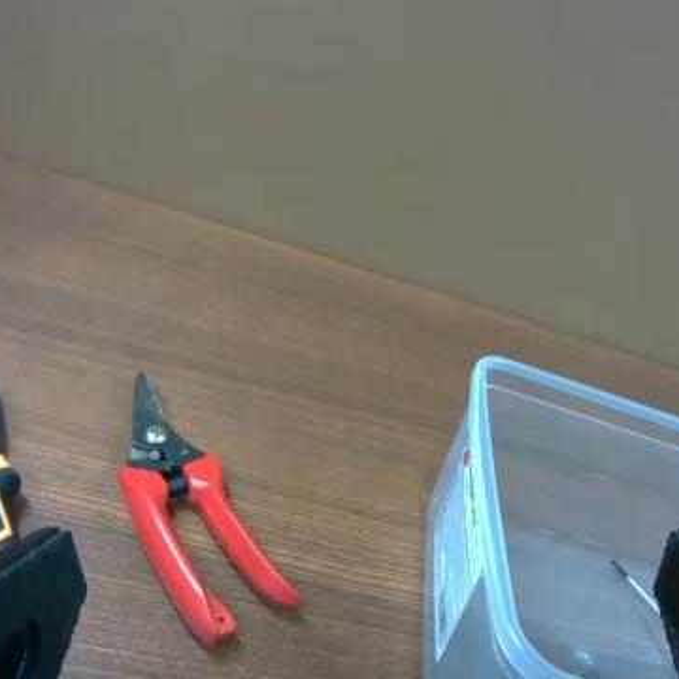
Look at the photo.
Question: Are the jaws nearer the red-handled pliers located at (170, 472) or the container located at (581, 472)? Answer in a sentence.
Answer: Relative to the fingertips, the closer of the red-handled pliers located at (170, 472) and the container located at (581, 472) is the red-handled pliers.

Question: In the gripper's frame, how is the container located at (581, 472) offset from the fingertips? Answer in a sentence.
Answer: In the tool frame, the offset from the fingertips to the container located at (581, 472) is 0.118 m right, 0.149 m down and 0.210 m forward.

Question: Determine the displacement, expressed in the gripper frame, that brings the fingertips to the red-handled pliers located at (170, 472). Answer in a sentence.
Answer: Measured from the fingertips in gripper coordinates, the red-handled pliers located at (170, 472) lie 0.103 m left, 0.123 m down and 0.177 m forward.

